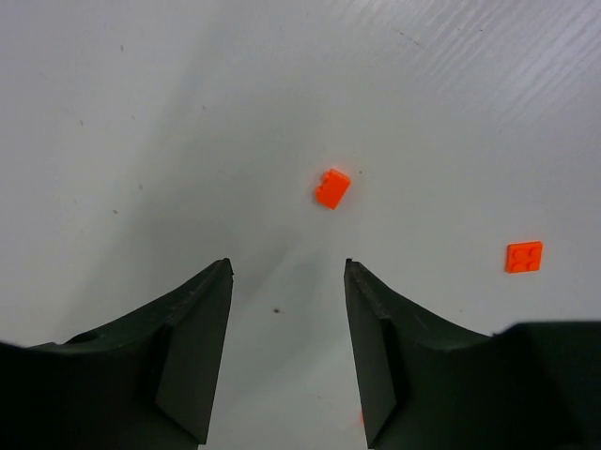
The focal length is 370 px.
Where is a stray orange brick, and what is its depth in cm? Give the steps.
Position in the image: (524, 255)
Endpoints: (508, 259), (541, 255)
Span in the image = √((541 - 508)² + (259 - 255)²) = 33 px
True span ≈ 1.6 cm
Depth = focal length · true span / span in the image = 370 · 1.6 / 33 = 17.9 cm
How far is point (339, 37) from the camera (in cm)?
14.9
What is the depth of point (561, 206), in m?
0.176
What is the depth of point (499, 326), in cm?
20.7
